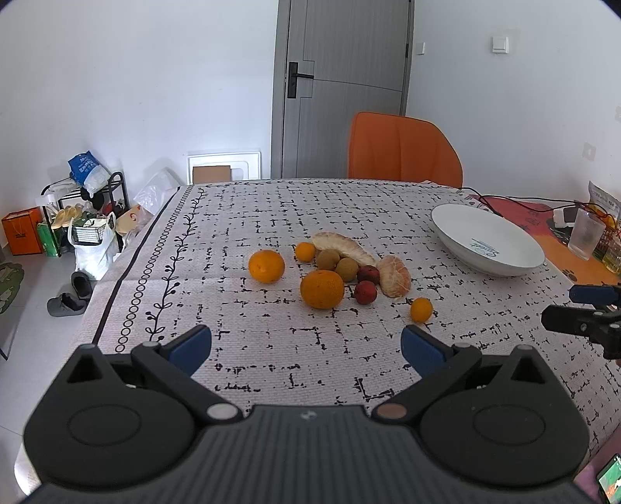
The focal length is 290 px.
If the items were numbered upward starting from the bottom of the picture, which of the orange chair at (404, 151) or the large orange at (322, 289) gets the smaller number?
The large orange

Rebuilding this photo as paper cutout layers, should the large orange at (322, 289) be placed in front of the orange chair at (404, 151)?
Yes

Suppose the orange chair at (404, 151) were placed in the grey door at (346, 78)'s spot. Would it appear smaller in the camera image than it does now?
Yes

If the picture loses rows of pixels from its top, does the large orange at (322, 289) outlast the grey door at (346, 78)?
Yes

